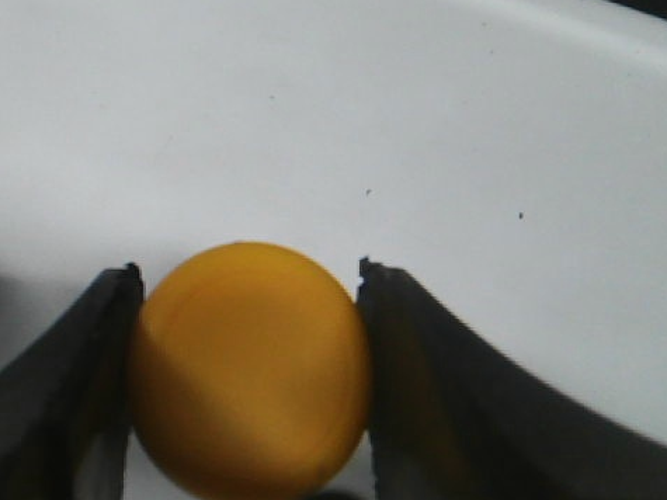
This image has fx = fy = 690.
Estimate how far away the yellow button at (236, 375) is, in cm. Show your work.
Actual size ≈ 3.7 cm
Endpoints: (129, 375), (370, 375)
Apparent size = 370 - 129 = 241 px
Distance from the camera = focal length × actual size / apparent size = 690 × 3.7 / 241 = 10.6 cm
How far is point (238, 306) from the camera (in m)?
0.108
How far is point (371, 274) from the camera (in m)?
0.118
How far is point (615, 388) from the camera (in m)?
0.188
